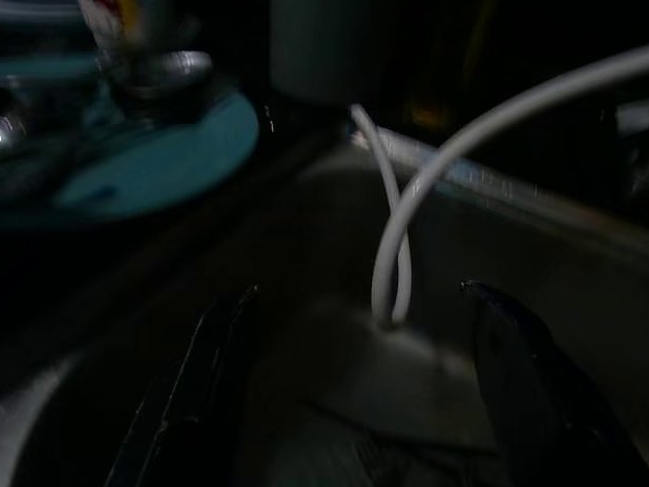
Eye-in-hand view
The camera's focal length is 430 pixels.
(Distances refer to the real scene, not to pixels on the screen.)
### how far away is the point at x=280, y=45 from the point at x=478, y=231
24.0 cm.

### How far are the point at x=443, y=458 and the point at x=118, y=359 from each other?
30.9 cm.

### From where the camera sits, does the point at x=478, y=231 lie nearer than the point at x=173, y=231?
No.

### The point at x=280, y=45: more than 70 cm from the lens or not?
No.

